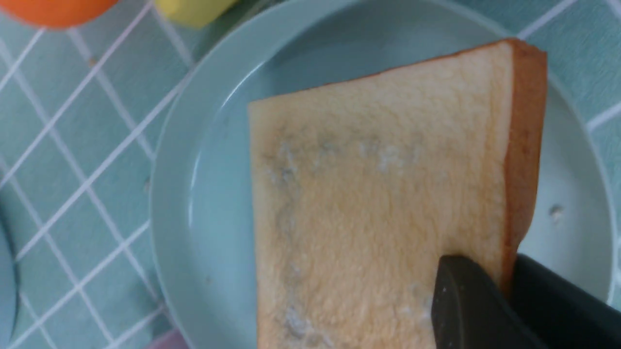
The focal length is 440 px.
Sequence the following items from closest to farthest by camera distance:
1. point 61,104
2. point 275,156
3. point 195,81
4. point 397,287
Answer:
1. point 397,287
2. point 275,156
3. point 195,81
4. point 61,104

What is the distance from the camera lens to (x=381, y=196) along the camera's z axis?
0.12 metres

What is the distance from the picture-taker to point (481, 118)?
0.334 ft

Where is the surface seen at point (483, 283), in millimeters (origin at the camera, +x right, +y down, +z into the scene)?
(39, 23, 100)

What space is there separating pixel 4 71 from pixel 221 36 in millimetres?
144

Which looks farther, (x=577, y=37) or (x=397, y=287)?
(x=577, y=37)

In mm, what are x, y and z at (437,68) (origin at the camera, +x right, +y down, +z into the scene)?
(31, -28, 109)

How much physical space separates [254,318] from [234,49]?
120 millimetres

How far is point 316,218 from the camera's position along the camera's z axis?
0.466ft

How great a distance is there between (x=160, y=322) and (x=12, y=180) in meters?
0.12

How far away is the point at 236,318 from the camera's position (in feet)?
0.67

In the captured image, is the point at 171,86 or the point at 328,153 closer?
the point at 328,153

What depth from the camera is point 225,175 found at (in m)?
0.20

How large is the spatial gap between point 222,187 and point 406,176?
107 millimetres

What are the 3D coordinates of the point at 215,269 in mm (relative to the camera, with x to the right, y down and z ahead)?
(-46, 42, 207)

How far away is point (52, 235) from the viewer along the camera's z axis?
250 millimetres

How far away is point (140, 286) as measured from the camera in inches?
9.14

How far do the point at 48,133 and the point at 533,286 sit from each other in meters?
0.25

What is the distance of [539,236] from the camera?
16.4cm

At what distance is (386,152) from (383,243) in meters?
0.03

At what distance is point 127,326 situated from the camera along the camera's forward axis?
0.778 ft

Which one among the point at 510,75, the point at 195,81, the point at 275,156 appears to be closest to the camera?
the point at 510,75

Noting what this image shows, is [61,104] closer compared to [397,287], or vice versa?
[397,287]
